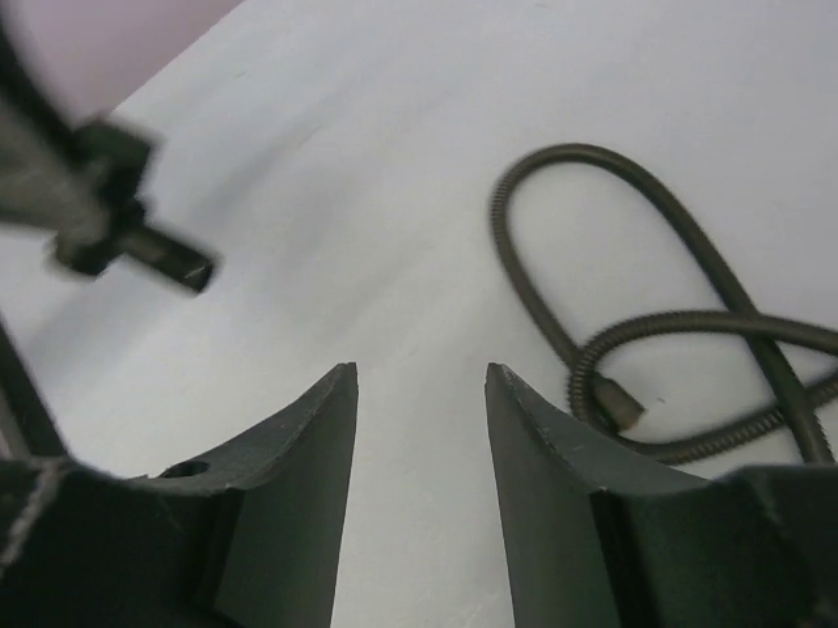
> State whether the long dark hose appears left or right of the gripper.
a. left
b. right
b
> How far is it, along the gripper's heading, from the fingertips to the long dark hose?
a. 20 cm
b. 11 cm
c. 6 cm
c
